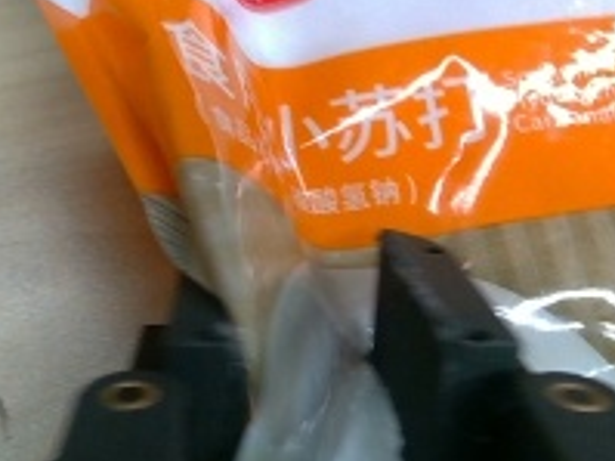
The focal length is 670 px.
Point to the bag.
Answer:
[465,109]

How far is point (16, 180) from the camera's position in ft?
0.404

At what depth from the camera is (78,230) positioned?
12.3 cm

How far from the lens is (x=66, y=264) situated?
12.0 centimetres

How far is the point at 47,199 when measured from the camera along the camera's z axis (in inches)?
4.86

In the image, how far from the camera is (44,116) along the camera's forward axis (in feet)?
0.427

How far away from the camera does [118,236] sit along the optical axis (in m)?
0.125

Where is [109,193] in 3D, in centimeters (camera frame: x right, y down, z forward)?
(-3.9, -0.7, 12.8)

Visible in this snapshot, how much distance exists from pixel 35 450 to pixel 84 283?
3.0 cm

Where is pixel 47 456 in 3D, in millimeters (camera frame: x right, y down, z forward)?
(-43, 37, 106)

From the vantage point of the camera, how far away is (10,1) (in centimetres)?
13.9

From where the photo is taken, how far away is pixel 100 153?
13.1cm
